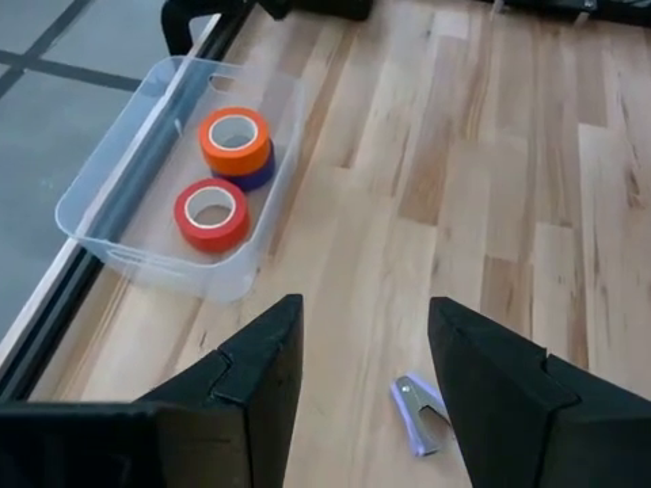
how far is the red tape roll at pixel [212, 191] off the gripper centerline, left or right? -> left by 11.7cm
left or right for the orange roll at pixel [233, 130] -> left
What's the z-distance of the silvery claw-shaped stapler remover from the camera? -> about 32.0cm
lateral delta fingertips to the silvery claw-shaped stapler remover -> right by 5.2cm
fingertips to the orange roll at pixel [233, 130], forward component along the approach axis only? -> about 32.0cm
